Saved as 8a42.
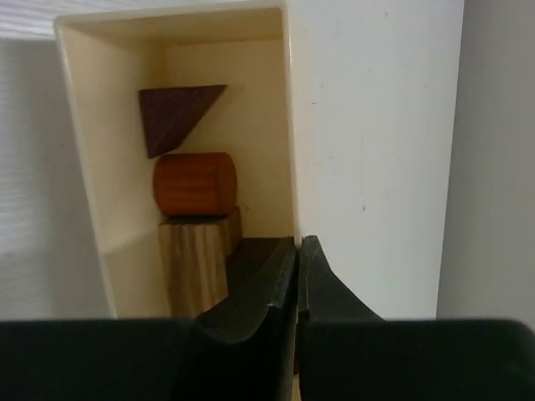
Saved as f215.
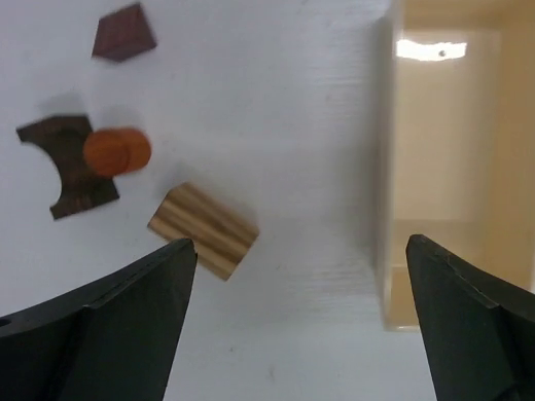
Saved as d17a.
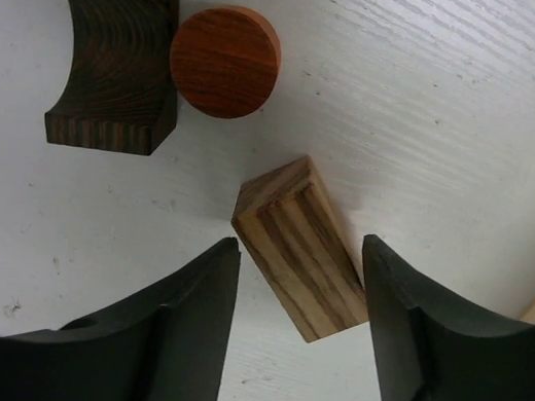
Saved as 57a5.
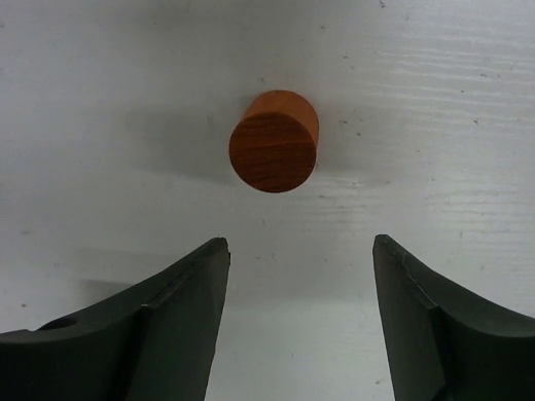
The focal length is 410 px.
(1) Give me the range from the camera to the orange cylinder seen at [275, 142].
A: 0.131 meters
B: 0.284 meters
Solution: A
